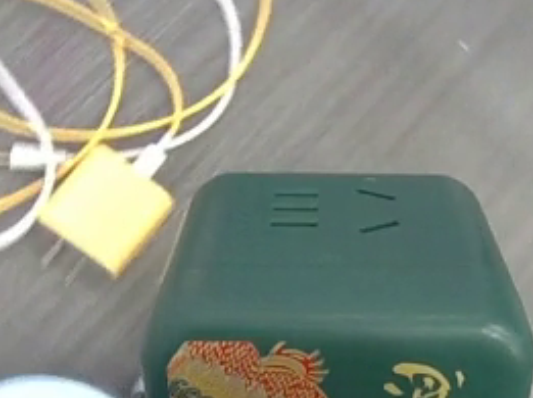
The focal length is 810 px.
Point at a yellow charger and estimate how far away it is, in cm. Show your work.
Pixel: (107, 207)
Opposite edges: (66, 177), (147, 239)
Span in the image = √((147 − 66)² + (239 − 177)²) = 102 px
Actual span ≈ 4.3 cm
Depth = focal length × actual span ÷ span in the image = 810 × 4.3 ÷ 102 = 34.1 cm
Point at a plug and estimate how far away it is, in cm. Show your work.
Pixel: (331, 380)
Opposite edges: (146, 385), (529, 385)
Span in the image = 529 − 146 = 383 px
Actual span ≈ 5.4 cm
Depth = focal length × actual span ÷ span in the image = 810 × 5.4 ÷ 383 = 11.4 cm
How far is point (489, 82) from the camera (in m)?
0.428
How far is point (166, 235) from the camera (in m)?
0.373
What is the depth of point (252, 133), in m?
0.392
